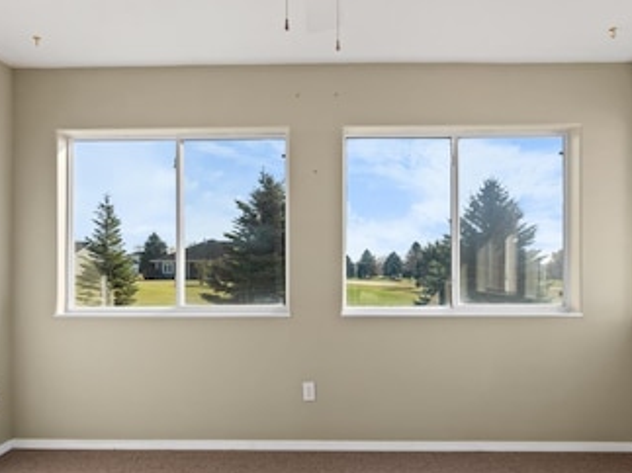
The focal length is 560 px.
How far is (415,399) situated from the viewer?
143 inches

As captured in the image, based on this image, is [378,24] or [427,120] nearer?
[378,24]

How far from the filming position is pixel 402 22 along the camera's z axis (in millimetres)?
3147

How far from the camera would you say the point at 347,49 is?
352 cm

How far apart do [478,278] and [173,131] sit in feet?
7.55

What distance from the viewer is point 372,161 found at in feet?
12.7

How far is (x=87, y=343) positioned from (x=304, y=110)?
2124 mm

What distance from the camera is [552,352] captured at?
3.65 metres

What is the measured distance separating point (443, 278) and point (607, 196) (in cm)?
117

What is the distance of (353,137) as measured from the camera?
153 inches

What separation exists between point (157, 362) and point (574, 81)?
10.8 ft

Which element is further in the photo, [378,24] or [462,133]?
[462,133]

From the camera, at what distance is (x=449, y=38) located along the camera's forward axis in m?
3.36

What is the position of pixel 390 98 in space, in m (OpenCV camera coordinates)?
(0.48, -0.89, 3.77)

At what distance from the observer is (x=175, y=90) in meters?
3.79

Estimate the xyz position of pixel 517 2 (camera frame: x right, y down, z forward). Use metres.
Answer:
(1.01, -1.17, 2.94)

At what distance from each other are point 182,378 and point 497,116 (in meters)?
2.70

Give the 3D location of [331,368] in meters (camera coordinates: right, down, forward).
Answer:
(0.10, 0.88, 3.65)

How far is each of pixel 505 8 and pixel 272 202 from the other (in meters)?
1.80

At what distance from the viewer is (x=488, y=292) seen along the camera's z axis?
151 inches
